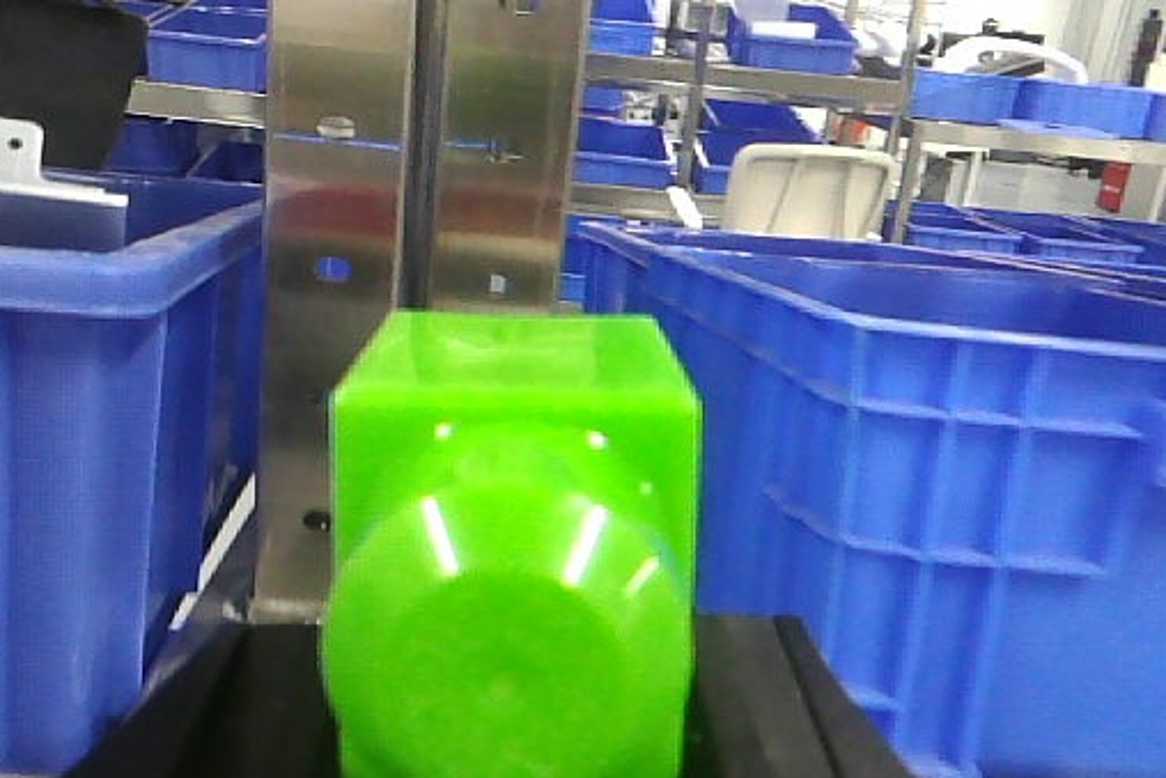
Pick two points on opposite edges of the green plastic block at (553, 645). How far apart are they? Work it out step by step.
Actual span ≈ 3.0 cm
Opposite edges: (322, 639), (693, 649)
Apparent span = sqrt((693 - 322)^2 + (649 - 639)^2) = 371 px
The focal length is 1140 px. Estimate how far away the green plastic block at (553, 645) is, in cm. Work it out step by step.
Distance = focal length * actual span / apparent span = 1140 * 3.0 / 371 = 9.2 cm
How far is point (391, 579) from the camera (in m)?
0.085
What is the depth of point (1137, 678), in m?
0.394
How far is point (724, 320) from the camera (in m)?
0.469
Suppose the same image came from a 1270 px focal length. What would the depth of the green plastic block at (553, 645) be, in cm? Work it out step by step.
Distance = focal length * actual span / apparent span = 1270 * 3.0 / 371 = 10.3 cm
